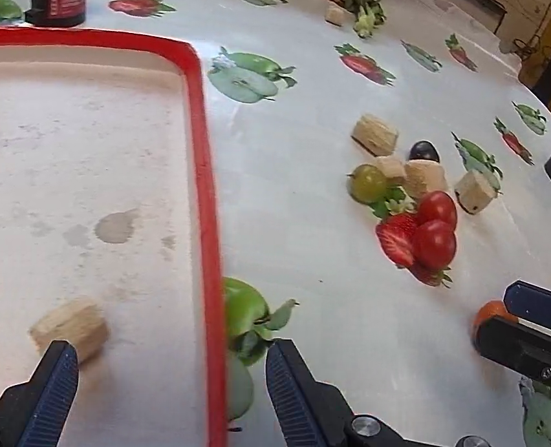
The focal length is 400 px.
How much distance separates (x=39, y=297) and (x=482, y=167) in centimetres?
43.5

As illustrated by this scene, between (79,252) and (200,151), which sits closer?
(79,252)

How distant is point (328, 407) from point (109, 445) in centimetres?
10.2

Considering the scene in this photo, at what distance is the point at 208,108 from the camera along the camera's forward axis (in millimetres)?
292

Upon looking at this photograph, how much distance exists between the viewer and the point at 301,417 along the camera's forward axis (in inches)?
3.40

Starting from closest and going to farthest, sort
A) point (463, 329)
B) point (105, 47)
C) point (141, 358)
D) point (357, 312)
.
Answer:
1. point (141, 358)
2. point (357, 312)
3. point (463, 329)
4. point (105, 47)

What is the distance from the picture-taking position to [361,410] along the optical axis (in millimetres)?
186

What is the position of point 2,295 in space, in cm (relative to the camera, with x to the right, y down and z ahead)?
(-12.4, 3.3, 15.0)

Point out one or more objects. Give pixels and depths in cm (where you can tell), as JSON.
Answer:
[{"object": "red-rimmed tray", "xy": [204, 183], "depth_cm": 20.9}, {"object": "cork-like block", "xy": [70, 332]}]

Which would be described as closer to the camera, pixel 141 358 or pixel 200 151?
pixel 141 358

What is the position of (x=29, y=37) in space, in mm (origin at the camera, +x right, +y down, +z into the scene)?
(-182, -153, 245)

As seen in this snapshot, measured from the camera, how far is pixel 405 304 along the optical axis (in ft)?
0.786

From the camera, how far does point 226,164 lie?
0.845 ft

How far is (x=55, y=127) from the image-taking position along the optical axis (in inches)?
8.79

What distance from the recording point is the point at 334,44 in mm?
462

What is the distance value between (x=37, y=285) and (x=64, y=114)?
0.131 metres

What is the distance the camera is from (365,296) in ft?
0.756

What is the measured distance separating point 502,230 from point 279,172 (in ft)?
0.770
